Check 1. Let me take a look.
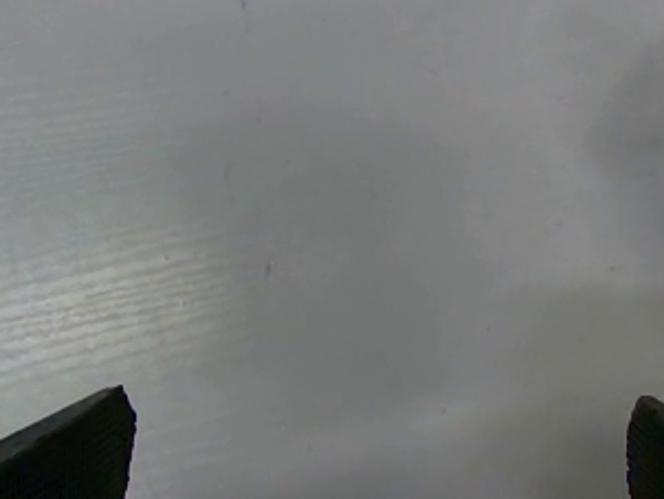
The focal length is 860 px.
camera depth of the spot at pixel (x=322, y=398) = 0.328 meters
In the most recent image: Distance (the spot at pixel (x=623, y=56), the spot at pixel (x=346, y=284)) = 0.160 meters
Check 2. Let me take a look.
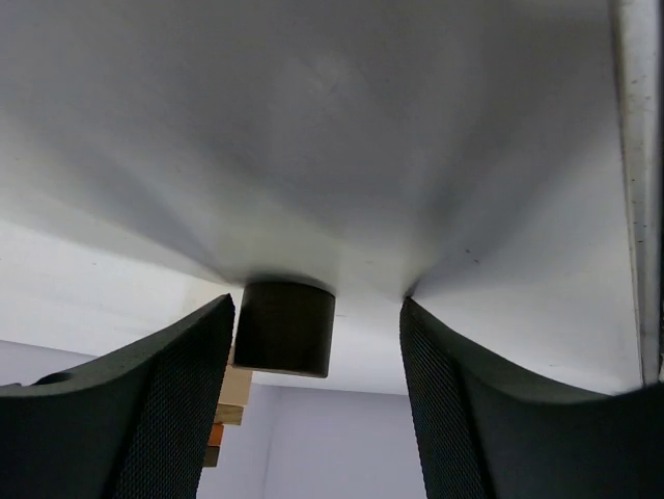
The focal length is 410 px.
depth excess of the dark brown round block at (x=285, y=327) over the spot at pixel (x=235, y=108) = 0.080 meters
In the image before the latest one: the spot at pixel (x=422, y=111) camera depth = 0.353 meters
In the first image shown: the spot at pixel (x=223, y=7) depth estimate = 0.349 meters
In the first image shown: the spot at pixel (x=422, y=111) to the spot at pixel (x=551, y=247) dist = 0.077 meters
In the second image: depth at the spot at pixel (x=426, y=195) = 0.080 meters
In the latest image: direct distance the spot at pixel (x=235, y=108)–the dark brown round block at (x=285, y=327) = 0.093 meters
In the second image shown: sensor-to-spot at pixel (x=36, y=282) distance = 0.218 meters
